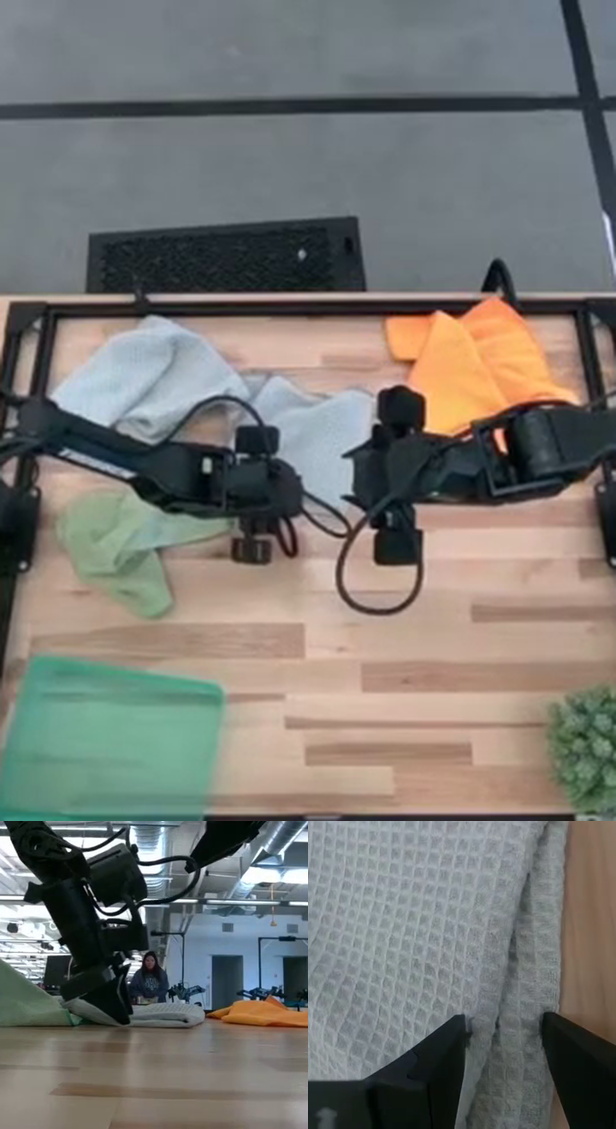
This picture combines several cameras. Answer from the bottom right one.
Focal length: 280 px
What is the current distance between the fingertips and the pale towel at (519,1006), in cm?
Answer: 1.1 centimetres.
